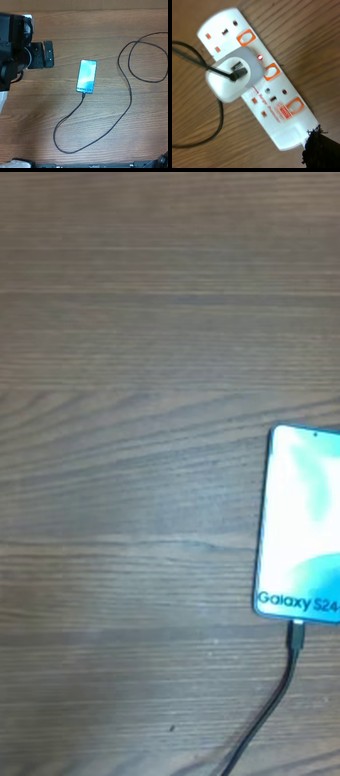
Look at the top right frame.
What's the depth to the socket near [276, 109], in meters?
Around 0.21 m
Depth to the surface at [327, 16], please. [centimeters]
Around 20 cm
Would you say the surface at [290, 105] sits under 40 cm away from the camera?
Yes
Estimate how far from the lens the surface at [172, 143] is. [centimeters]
Around 28 cm
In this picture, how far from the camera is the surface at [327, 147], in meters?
Around 0.08 m
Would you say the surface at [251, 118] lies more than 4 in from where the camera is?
Yes
